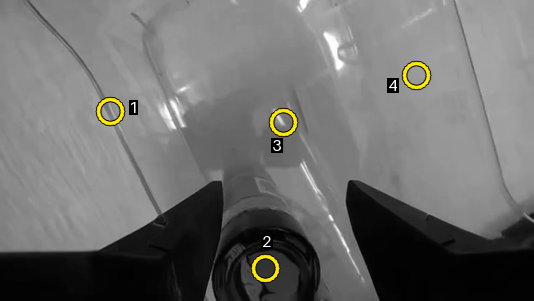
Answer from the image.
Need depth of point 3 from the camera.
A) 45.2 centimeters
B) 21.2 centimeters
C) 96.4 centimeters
B) 21.2 centimeters
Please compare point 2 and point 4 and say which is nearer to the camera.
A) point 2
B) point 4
A) point 2
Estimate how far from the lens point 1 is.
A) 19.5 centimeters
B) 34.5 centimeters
A) 19.5 centimeters
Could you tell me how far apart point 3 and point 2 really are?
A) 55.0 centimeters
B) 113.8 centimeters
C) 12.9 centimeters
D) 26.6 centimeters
C) 12.9 centimeters
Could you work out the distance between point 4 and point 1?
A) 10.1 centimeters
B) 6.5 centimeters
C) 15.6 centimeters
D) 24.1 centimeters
D) 24.1 centimeters
